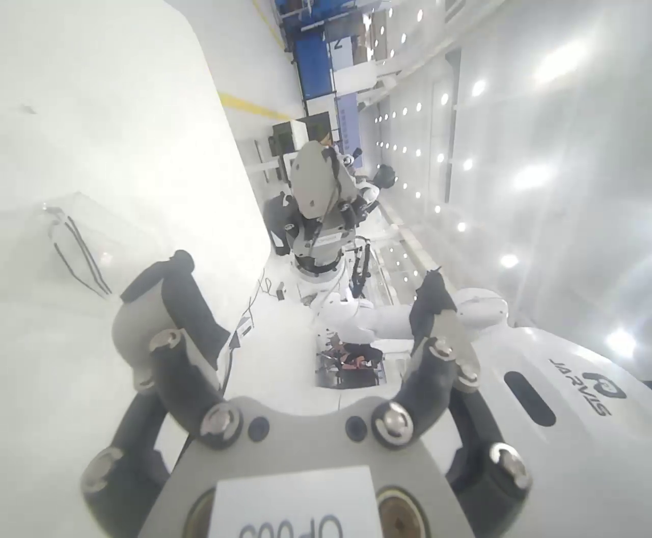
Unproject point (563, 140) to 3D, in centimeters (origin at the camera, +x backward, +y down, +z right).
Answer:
(-303.1, -168.6, 333.2)

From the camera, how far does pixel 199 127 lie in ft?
1.427

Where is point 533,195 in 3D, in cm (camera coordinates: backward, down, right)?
(-355.3, -111.6, 343.4)

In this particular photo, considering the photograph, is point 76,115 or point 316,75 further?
point 316,75

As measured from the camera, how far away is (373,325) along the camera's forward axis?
1.538 feet

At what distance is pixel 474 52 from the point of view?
4.200 meters

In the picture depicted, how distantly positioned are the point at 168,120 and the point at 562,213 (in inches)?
187.61

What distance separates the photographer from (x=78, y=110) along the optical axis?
0.237m

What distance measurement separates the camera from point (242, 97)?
240.3 cm

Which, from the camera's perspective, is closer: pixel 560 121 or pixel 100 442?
pixel 100 442

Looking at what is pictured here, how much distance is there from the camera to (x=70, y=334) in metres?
0.204

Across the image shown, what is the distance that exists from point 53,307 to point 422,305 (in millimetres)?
290

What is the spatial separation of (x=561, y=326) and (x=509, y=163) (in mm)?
2834

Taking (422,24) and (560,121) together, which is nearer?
(560,121)

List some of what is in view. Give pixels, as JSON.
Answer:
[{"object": "clear bag", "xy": [76, 240]}]

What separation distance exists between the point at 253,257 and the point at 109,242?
35.2cm

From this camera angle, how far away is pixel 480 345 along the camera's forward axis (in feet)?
1.178

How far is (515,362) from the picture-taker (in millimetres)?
297
